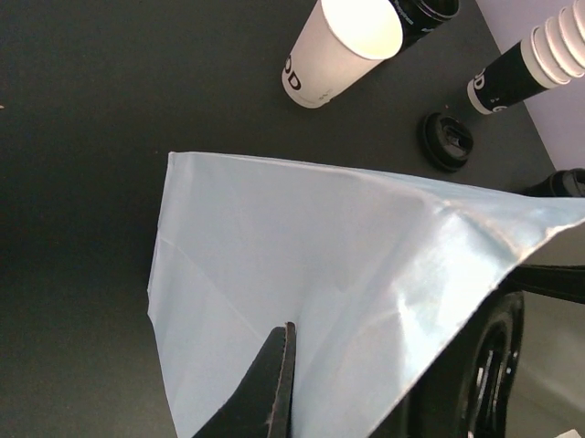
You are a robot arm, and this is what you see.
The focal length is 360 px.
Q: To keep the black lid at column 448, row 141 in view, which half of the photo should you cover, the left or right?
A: left
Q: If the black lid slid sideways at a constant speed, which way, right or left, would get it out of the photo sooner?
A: right
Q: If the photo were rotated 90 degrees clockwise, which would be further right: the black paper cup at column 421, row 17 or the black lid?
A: the black paper cup
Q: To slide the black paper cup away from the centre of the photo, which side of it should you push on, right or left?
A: left
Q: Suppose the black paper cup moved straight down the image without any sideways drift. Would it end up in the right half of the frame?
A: yes
